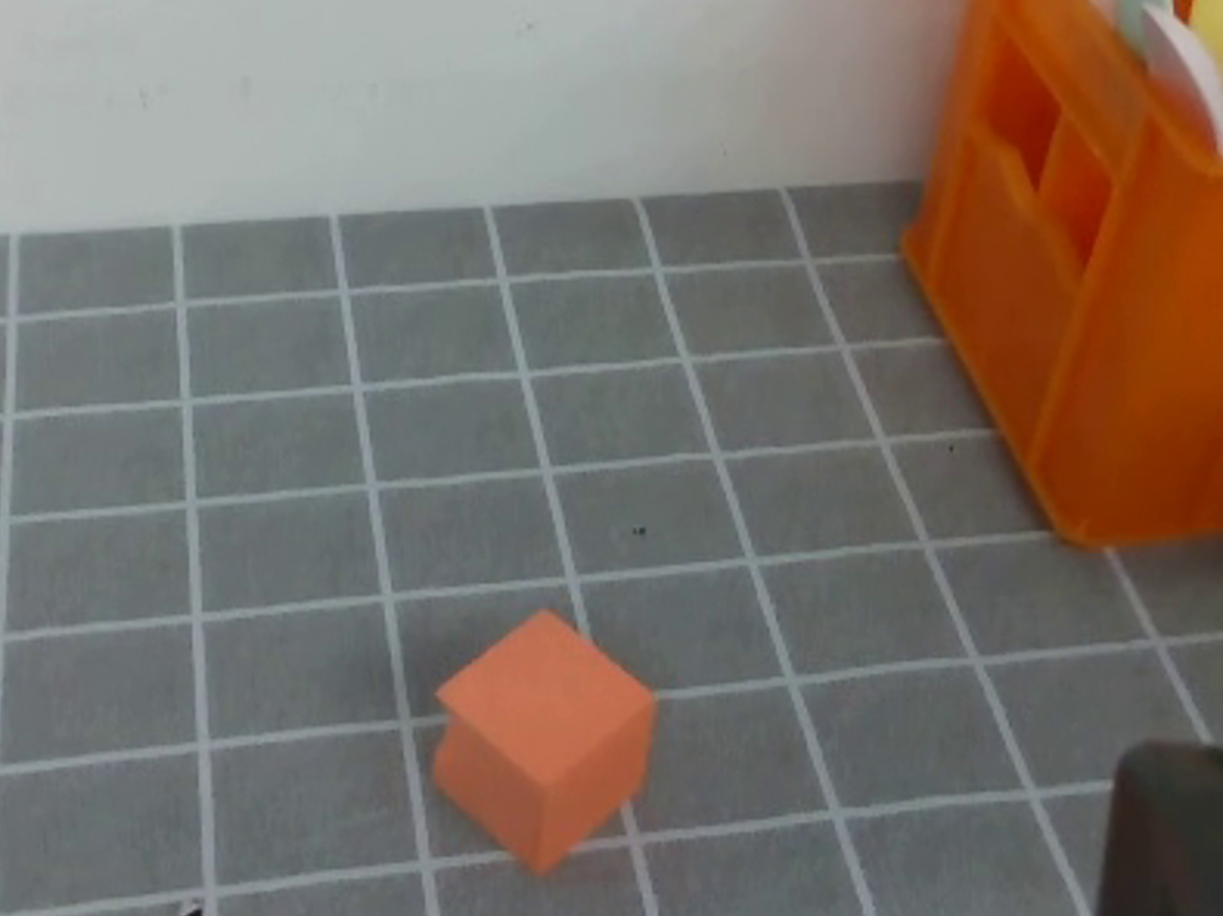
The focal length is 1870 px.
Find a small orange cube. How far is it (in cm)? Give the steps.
Pixel: (544, 752)
Edges: (465, 813), (612, 666)
Span in the image = √((612 − 465)² + (813 − 666)²) = 208 px
True span ≈ 5.1 cm
Distance from the camera = focal length × true span / span in the image = 1870 × 5.1 / 208 = 45.9 cm
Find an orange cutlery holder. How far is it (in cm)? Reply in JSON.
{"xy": [1193, 364], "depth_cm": 47.3}
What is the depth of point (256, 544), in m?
0.511
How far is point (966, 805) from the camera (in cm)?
45.9
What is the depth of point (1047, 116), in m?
0.525
